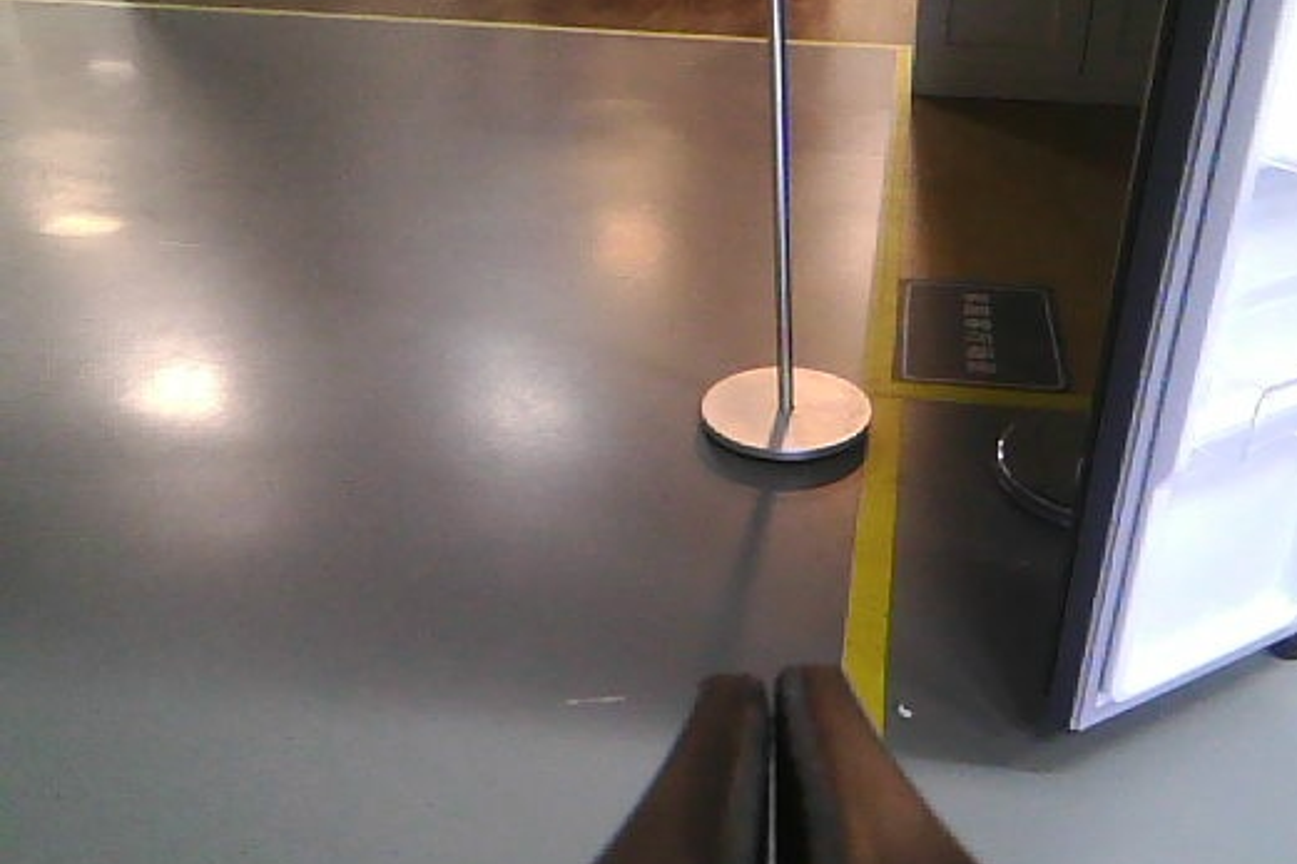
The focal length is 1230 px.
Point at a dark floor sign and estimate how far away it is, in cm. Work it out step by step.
Position in the image: (972, 334)
Edge pixels: (899, 329), (1058, 339)
Apparent size = √((1058 − 899)² + (339 − 329)²) = 159 px
Real size ≈ 28.7 cm
Distance = focal length × real size / apparent size = 1230 × 28.7 / 159 = 222.0 cm
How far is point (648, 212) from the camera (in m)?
2.78
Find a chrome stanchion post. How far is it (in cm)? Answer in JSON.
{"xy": [782, 412], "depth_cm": 193.2}
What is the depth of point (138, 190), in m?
2.88
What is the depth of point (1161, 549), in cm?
122.7
